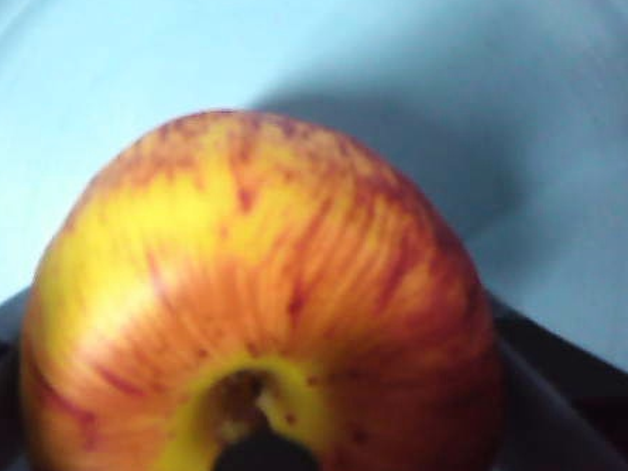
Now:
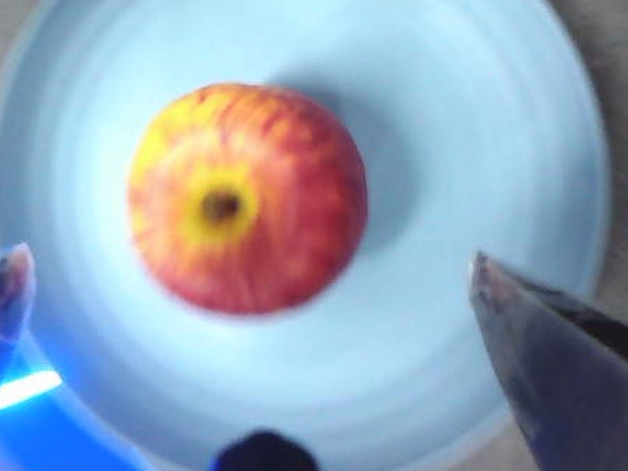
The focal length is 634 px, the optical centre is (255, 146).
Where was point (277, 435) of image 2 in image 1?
out of view
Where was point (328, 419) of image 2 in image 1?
out of view
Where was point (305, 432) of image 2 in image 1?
out of view
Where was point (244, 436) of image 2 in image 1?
out of view
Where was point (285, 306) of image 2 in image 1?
out of view
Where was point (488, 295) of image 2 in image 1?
on the gripper
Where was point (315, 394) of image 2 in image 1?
out of view
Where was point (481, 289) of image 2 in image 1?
on the gripper
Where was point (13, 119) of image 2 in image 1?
out of view
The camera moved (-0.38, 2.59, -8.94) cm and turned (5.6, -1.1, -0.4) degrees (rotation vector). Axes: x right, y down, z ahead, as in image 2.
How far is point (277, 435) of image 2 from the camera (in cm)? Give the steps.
Match in image 1: out of view, so can't triangulate
Depth ≈ 21.9 cm
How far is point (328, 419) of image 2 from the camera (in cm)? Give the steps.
Match in image 1: out of view, so can't triangulate
Depth ≈ 21.6 cm
